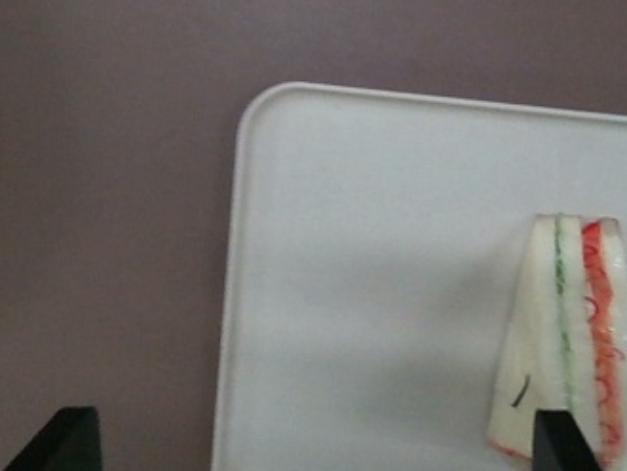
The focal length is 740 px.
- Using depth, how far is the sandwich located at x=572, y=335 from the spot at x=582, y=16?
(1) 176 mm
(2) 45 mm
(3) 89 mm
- (1) 176 mm
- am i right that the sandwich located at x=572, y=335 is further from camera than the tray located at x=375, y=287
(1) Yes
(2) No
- (2) No
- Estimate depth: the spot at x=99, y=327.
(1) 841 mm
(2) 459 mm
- (2) 459 mm
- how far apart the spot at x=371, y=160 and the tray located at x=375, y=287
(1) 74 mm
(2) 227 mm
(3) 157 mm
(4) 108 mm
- (1) 74 mm
